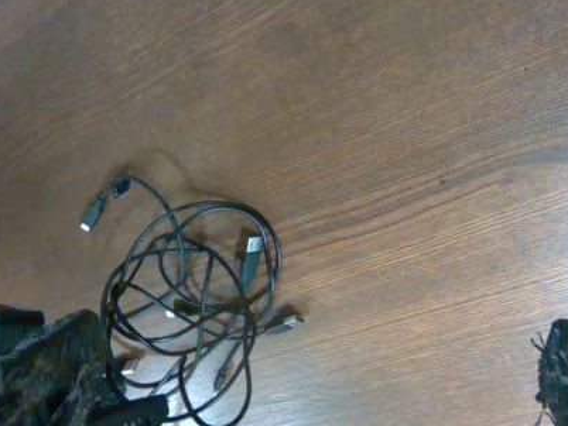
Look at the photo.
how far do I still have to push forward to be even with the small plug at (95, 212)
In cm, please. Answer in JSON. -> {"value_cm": 27.7}
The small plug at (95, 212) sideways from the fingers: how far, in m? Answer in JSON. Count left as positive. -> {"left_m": 0.206}
